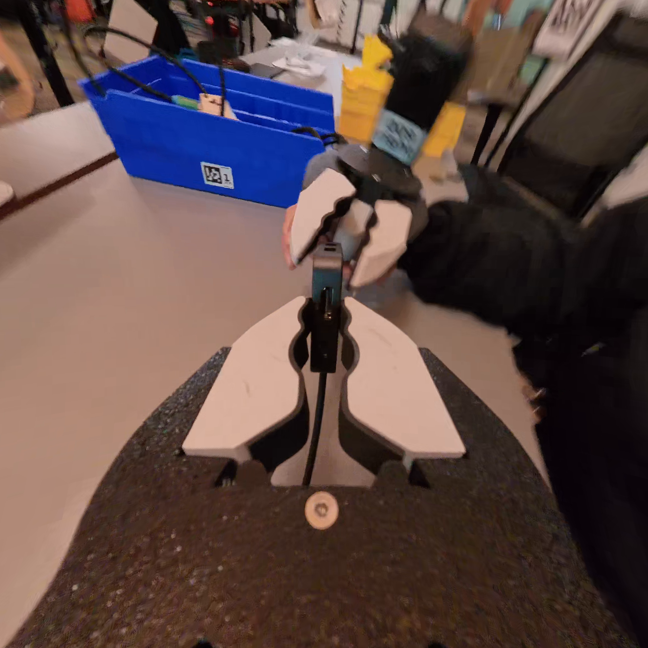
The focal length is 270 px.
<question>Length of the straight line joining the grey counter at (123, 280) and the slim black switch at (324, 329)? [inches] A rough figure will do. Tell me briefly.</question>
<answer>Around 10 in.</answer>
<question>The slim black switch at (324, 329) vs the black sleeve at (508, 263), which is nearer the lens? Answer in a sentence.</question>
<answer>The slim black switch is the nearer one.</answer>
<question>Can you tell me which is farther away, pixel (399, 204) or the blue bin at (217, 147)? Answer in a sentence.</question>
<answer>The blue bin at (217, 147) is deeper.</answer>
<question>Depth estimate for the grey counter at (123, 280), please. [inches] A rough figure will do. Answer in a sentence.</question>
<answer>It's roughly 11 in from the lens.</answer>
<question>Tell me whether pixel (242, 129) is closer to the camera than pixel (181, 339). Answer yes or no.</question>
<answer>no</answer>
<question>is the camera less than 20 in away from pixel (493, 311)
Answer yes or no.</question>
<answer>yes</answer>
